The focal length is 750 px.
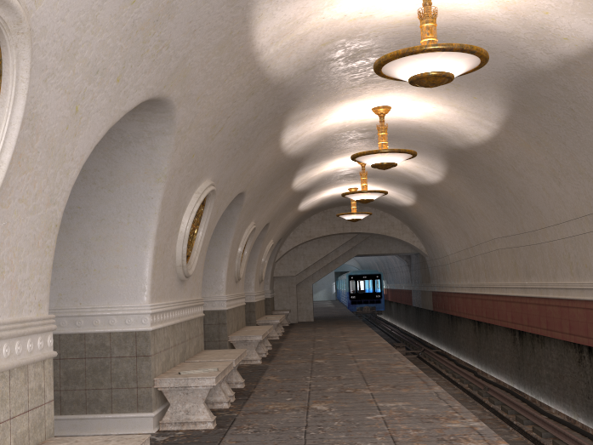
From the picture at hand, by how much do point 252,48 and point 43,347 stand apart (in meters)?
3.43

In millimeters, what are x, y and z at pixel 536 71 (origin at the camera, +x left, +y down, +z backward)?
(-2683, -1693, -8506)

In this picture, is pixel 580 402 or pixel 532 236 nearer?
pixel 580 402

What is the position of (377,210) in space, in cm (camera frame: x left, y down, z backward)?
(-276, -41, -2588)

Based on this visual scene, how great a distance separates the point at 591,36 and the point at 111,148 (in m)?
4.57

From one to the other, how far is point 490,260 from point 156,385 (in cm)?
1132

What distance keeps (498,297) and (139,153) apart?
11.8 m

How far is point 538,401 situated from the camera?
45.9 ft

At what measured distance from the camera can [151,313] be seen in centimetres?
730

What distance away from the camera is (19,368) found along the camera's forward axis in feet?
13.3

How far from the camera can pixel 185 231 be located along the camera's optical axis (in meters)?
8.39

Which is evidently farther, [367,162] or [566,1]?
[367,162]

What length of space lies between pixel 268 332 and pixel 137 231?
8.02 metres

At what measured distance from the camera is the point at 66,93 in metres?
4.18

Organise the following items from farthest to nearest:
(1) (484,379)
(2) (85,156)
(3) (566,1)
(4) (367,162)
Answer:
(1) (484,379)
(4) (367,162)
(3) (566,1)
(2) (85,156)

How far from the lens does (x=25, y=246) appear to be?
4.14 m

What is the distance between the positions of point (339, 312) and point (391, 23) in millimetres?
28309

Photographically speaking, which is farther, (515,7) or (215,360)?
(215,360)

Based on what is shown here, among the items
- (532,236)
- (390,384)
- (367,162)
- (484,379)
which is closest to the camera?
(390,384)

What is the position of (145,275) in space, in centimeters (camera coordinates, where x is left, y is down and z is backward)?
(146, 51, -730)

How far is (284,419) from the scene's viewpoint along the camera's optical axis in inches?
300

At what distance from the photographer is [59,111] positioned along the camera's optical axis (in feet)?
13.7

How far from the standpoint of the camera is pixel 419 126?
12716mm
